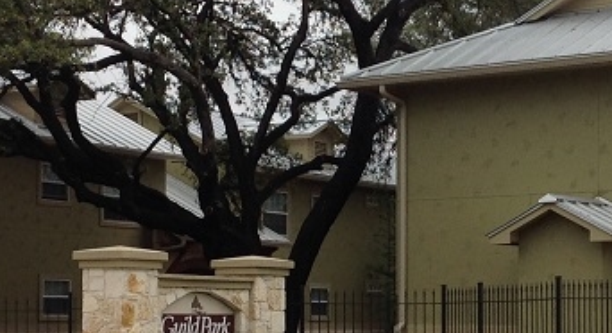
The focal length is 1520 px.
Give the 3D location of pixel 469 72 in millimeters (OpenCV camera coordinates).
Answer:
(2977, -1711, 27474)

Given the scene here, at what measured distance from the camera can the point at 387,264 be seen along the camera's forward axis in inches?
1839

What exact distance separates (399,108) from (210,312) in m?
9.56

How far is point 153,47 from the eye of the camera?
32.5 m

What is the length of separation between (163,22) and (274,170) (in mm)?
7899

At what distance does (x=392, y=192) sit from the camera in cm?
4684

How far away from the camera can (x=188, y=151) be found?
33.7m

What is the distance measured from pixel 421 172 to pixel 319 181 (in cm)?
1665

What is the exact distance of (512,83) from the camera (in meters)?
27.7

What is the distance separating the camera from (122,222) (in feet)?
129

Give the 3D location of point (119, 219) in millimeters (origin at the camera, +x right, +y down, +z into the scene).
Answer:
(-4769, 1348, 39202)

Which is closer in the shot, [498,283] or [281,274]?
[281,274]

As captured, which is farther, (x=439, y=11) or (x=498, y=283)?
(x=439, y=11)

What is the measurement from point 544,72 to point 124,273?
10434 mm

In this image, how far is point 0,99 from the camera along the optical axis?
1368 inches

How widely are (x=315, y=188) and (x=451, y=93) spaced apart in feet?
57.3

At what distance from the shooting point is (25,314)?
35.8 meters

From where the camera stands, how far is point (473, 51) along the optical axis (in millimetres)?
28631

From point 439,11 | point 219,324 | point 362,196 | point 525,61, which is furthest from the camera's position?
point 362,196

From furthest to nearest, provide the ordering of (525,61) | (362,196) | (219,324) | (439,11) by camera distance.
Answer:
(362,196) → (439,11) → (525,61) → (219,324)

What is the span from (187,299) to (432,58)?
10108 millimetres

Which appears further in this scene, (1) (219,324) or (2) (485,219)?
(2) (485,219)

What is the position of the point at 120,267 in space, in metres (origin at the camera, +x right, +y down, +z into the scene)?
(-2.36, 1.29, 19.56)
